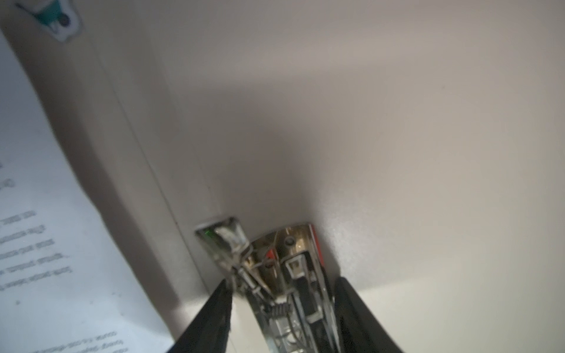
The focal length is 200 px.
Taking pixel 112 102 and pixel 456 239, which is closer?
pixel 112 102

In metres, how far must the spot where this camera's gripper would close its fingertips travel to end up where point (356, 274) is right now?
0.038

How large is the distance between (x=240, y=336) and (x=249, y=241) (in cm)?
4.9

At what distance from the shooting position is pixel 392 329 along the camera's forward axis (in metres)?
0.107

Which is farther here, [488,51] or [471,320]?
[471,320]

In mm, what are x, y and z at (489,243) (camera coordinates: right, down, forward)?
(100, 30, 96)

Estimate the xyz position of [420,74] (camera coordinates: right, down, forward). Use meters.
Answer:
(0.053, -0.036, 0.076)

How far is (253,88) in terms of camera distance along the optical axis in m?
0.075

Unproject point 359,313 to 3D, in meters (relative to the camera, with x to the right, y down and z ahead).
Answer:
(0.027, 0.046, 0.071)

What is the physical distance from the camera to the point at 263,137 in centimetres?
7.9

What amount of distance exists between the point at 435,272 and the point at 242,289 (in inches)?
3.76

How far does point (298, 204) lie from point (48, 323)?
130mm

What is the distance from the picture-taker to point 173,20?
0.224ft

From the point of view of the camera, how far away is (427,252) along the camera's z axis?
0.316ft

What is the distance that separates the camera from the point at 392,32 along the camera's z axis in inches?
2.84

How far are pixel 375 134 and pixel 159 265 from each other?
0.109 m

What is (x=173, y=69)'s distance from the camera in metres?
0.072

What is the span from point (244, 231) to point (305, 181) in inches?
1.35

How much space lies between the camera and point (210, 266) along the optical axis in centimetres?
9.2

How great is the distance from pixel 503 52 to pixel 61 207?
18.3 cm

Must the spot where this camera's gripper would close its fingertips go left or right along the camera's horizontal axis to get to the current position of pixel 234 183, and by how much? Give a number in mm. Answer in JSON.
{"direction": "left", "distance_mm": 19}

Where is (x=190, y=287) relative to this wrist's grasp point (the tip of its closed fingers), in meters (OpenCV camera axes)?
(-0.043, -0.002, 0.000)

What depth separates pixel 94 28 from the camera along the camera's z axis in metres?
0.068

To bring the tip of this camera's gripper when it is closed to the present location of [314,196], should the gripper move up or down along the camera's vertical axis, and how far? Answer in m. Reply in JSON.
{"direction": "up", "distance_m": 0.043}
